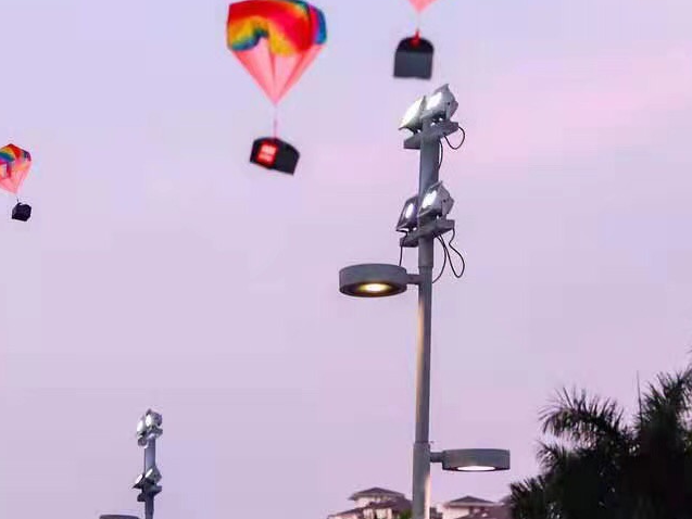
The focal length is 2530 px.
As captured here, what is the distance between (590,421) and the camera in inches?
2922

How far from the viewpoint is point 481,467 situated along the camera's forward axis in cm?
2735

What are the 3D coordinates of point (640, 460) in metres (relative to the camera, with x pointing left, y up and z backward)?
(-8.19, -5.60, -71.17)

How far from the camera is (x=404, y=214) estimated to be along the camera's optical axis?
1070 inches

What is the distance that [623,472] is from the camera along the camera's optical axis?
72051 millimetres

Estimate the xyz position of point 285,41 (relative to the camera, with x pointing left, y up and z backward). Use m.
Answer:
(0.73, 2.62, -30.40)

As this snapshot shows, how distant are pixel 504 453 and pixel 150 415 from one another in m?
16.0

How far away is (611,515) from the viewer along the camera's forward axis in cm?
7153

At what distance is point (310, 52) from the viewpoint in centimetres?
3064

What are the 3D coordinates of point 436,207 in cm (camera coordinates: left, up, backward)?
(-95, 54, -2667)

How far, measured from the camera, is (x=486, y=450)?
90.2 feet

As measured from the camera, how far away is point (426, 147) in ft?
88.5

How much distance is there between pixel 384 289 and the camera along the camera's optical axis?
2575 cm
